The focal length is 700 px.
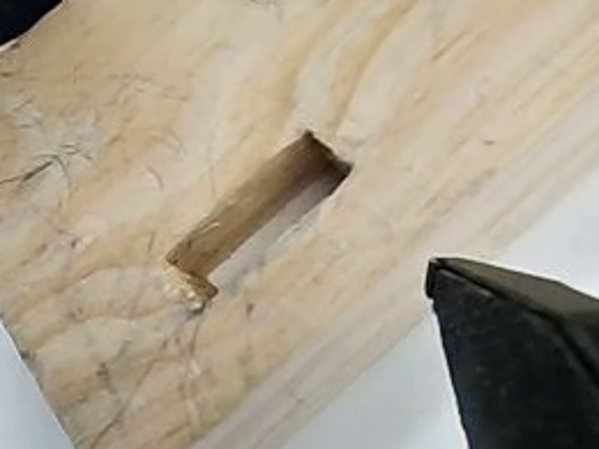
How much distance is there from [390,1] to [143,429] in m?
0.090

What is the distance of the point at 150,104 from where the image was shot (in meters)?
0.139

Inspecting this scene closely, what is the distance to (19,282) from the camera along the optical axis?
0.126m

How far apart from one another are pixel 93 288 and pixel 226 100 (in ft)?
0.145

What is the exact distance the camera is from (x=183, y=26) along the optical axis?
0.146 m

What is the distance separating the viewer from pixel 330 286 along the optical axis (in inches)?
4.56

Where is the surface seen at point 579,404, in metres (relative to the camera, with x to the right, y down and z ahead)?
(0.025, 0.017, 0.068)

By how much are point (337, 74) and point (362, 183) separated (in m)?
0.023

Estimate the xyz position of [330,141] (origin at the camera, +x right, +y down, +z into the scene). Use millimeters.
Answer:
(5, -15, 126)

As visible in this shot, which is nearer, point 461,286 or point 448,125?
point 461,286

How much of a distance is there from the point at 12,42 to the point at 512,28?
0.360 ft

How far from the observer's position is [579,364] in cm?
6.5

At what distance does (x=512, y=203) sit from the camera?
5.13 inches

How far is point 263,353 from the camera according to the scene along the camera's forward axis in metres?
0.114

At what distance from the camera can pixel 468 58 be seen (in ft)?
0.421

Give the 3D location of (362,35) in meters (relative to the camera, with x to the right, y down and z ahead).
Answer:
(0.011, -0.035, 0.134)

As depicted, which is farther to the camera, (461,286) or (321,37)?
(321,37)

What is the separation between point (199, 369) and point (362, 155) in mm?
46

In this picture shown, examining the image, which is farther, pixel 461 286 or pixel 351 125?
pixel 351 125

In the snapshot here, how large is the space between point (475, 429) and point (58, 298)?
0.248 feet

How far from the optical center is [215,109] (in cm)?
13.4
